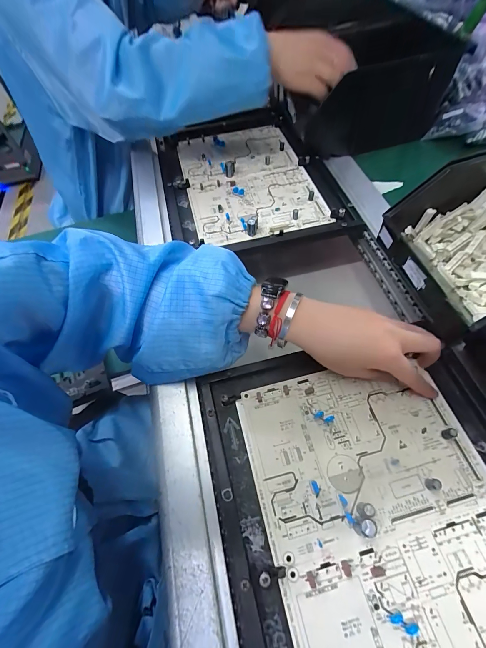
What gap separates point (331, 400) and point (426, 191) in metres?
0.233

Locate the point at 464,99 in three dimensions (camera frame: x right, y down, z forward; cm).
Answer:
(36.5, -36.9, 47.9)

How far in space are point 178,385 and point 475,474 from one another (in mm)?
279

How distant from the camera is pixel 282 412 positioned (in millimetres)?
286

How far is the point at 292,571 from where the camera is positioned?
224 mm

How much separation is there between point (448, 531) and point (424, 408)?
9.7 centimetres

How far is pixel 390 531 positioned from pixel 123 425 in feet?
1.274

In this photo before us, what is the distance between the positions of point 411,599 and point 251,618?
0.388 ft

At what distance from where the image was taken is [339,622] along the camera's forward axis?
0.686ft

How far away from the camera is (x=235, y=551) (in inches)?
9.18

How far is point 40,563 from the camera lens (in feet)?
0.598

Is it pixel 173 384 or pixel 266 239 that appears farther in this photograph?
pixel 266 239

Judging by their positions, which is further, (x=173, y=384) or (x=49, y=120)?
(x=49, y=120)

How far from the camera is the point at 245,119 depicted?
0.556 meters

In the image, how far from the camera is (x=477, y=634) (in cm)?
20.3

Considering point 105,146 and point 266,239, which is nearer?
point 266,239

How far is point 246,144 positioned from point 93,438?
0.568 meters

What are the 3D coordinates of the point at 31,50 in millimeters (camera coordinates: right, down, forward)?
(-329, -425, 453)

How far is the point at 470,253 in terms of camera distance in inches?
12.65

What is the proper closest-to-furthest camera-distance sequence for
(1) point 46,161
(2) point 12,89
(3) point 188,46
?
(3) point 188,46 → (2) point 12,89 → (1) point 46,161

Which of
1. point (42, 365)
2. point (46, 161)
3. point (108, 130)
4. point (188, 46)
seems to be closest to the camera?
point (42, 365)

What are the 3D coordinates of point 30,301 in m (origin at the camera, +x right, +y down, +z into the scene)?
(-0.165, -0.018, 0.225)

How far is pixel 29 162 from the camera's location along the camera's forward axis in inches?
69.82
